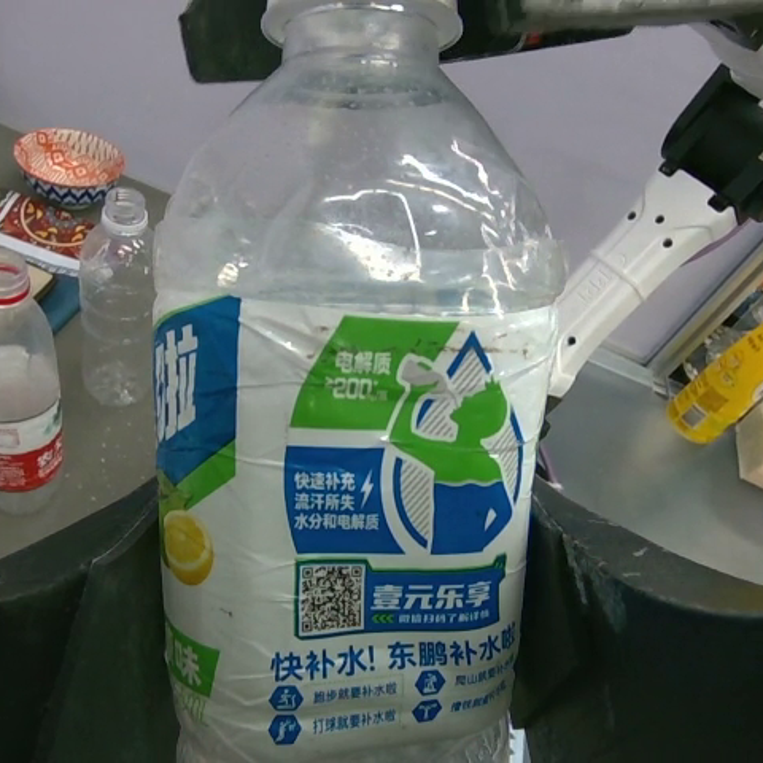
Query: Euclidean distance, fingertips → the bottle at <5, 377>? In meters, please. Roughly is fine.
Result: 0.30
